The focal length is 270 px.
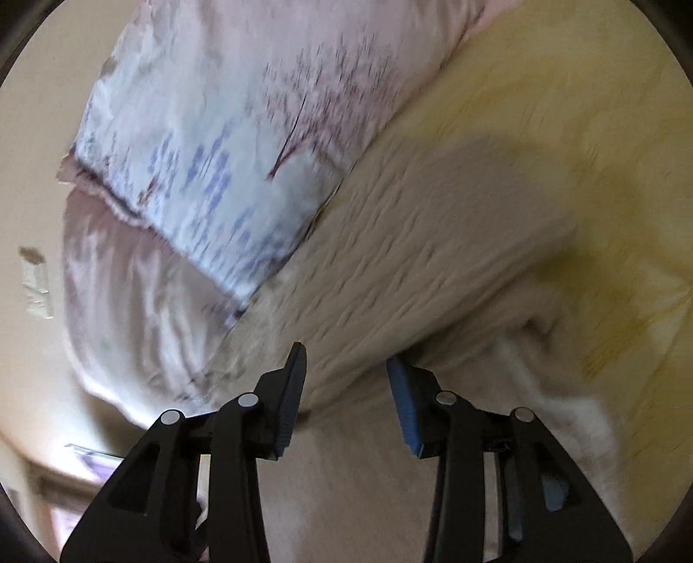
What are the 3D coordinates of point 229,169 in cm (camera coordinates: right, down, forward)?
(-9.5, -9.3, 18.8)

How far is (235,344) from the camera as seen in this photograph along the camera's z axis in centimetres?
29.4

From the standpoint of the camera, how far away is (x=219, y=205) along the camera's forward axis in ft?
0.683

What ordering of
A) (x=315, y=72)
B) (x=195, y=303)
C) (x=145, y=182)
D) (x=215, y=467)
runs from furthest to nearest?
1. (x=195, y=303)
2. (x=145, y=182)
3. (x=315, y=72)
4. (x=215, y=467)

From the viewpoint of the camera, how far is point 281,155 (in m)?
0.183

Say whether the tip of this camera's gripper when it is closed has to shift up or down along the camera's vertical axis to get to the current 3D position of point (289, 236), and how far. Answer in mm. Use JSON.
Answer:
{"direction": "up", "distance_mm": 77}

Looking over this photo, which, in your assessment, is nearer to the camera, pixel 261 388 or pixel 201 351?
pixel 261 388

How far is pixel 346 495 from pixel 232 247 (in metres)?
0.229

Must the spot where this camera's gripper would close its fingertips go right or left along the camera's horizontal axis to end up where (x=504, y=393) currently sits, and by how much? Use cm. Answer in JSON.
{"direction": "right", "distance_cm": 7.4}

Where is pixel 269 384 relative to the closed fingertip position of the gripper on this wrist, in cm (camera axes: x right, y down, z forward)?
(-3.0, 0.1, -3.8)

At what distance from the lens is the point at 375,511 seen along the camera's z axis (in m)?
0.117

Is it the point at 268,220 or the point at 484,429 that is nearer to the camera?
the point at 484,429

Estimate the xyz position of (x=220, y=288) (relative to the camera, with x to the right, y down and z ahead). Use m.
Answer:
(-0.142, 0.005, 0.280)

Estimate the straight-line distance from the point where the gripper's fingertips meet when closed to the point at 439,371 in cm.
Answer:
5.1

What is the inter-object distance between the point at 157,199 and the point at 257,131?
0.137m

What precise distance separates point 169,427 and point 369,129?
0.212 metres

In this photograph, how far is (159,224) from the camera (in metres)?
0.237

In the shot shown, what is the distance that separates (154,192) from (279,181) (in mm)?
143

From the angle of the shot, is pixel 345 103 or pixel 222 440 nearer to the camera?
pixel 222 440

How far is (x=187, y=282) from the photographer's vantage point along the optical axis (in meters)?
0.276

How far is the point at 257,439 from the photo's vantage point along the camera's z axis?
0.067 m

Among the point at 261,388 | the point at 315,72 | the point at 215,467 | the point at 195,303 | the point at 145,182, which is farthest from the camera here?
the point at 195,303

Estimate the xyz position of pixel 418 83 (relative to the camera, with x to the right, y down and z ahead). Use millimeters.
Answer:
(55, -152, 155)

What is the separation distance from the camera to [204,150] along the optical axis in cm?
17.9

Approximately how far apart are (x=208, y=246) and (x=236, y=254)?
0.034m

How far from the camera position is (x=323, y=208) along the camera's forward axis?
214mm

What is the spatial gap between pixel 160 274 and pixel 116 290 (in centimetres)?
7.4
